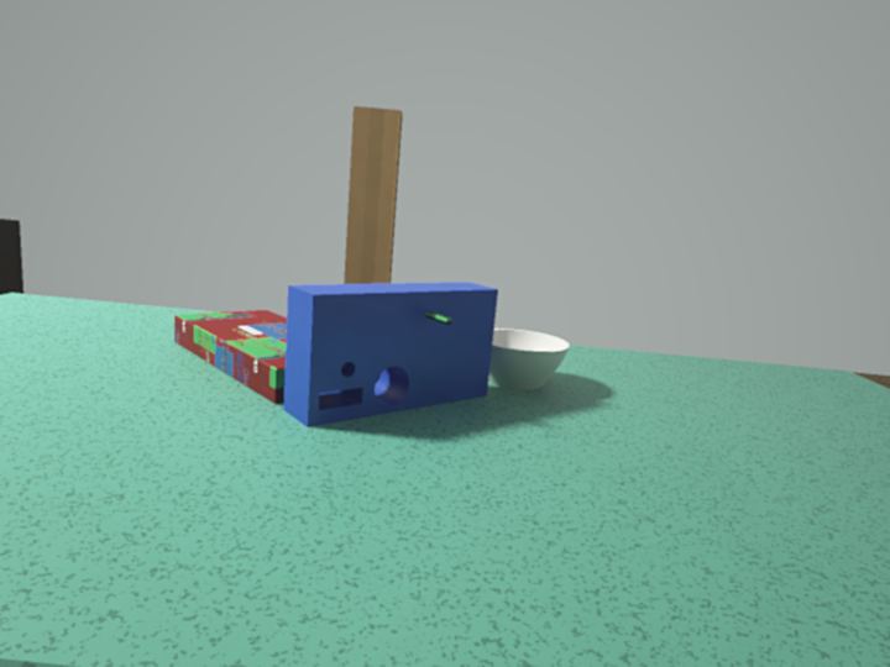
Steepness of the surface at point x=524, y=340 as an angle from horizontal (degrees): 73
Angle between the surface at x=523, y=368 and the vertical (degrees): 25
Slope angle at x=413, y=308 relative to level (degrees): 90
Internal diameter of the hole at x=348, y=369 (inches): 0.4
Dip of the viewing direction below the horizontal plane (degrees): 12
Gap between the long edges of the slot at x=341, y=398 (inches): 0.4
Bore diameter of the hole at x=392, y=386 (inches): 1.1
